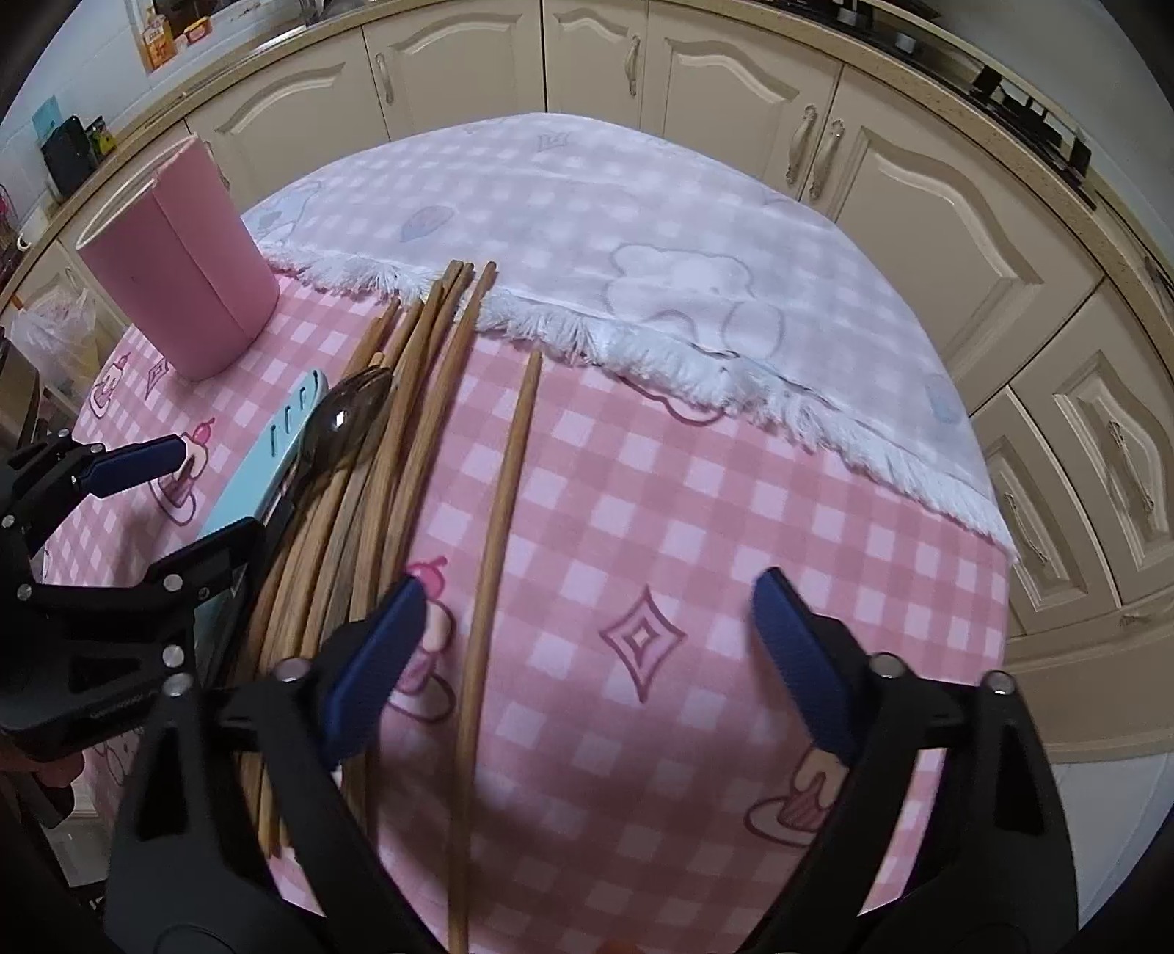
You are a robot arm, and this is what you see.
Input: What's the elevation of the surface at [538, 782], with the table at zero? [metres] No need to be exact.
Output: 0.00 meters
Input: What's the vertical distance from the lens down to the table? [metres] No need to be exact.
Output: 0.14 meters
